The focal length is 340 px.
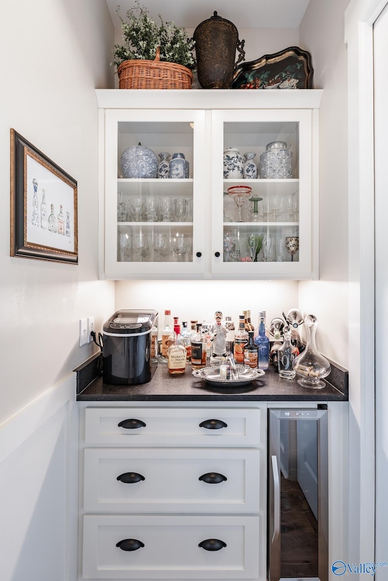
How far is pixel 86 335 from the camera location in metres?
1.52

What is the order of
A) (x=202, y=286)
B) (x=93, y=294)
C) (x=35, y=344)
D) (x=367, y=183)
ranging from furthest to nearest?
1. (x=202, y=286)
2. (x=93, y=294)
3. (x=367, y=183)
4. (x=35, y=344)

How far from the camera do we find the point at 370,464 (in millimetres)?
1251

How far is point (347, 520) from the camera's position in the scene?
1.32m

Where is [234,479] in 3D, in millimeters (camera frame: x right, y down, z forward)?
(163, 765, 1355)

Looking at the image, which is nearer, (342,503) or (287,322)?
(342,503)

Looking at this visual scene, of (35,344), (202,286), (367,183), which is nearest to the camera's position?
(35,344)

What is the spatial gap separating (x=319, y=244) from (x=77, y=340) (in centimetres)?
124

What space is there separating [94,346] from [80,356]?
216 millimetres

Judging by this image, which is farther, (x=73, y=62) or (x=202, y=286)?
(x=202, y=286)

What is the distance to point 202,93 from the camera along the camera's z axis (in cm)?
167

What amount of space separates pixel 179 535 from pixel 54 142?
1.58 meters

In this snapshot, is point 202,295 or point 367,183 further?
point 202,295

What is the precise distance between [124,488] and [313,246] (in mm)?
1394

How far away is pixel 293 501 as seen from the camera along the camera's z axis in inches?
52.7

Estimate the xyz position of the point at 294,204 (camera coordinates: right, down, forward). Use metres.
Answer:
(0.52, -0.44, 1.72)

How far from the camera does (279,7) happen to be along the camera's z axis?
1.84 metres

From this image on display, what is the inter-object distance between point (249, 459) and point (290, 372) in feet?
1.47

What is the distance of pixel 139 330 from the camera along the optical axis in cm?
149

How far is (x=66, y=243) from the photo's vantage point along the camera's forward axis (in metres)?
1.29

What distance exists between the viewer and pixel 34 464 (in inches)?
41.8

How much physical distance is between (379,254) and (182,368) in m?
0.98

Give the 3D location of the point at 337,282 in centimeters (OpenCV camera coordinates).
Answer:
(63, -4, 147)
